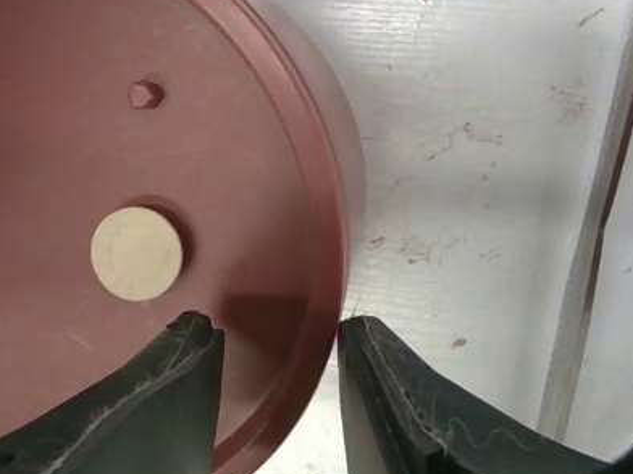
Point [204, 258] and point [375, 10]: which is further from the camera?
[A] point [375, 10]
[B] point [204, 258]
[A]
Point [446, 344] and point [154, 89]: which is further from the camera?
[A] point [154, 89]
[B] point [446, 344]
[B]
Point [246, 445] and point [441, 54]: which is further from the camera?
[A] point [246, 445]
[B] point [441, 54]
[B]
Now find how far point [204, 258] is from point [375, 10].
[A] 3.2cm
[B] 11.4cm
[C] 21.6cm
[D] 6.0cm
[B]
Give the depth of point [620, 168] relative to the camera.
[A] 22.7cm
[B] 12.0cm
[A]
